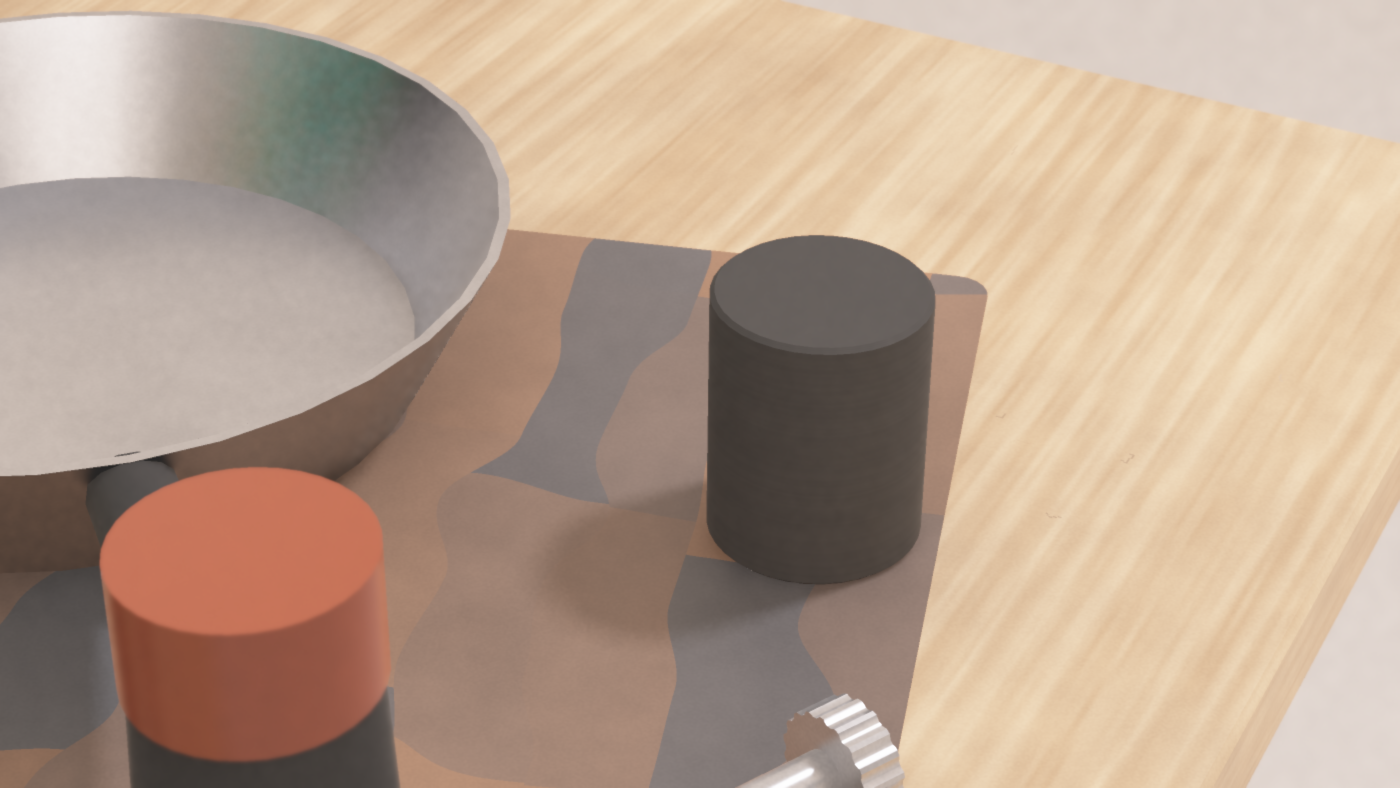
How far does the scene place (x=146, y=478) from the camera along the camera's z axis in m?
0.630

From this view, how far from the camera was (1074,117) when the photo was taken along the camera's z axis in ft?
2.883

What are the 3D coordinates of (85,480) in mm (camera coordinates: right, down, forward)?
(-140, 20, 641)

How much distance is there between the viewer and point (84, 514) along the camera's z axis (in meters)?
0.656

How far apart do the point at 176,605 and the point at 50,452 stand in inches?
17.11

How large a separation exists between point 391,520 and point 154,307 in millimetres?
118

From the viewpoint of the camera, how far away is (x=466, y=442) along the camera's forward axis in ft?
2.381

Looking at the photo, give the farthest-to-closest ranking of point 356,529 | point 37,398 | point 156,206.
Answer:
point 156,206
point 37,398
point 356,529

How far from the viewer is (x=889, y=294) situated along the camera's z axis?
0.659m

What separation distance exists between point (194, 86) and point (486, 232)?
0.457ft

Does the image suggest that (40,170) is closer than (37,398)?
No

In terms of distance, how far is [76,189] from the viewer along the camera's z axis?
826 mm

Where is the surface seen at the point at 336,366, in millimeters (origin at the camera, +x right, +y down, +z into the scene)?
(-97, -7, 748)

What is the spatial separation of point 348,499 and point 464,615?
36.0 centimetres

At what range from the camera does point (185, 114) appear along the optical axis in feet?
2.724

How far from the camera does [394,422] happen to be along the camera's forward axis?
723 mm

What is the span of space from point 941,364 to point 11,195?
0.278 meters

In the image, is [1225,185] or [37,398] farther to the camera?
[1225,185]

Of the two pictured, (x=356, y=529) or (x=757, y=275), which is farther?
(x=757, y=275)

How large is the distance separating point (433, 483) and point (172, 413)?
0.242 ft

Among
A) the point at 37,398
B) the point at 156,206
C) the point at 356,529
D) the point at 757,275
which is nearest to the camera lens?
the point at 356,529

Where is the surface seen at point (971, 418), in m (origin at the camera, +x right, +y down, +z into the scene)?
(0.071, 0.006, 0.738)

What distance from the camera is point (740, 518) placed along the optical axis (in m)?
0.674
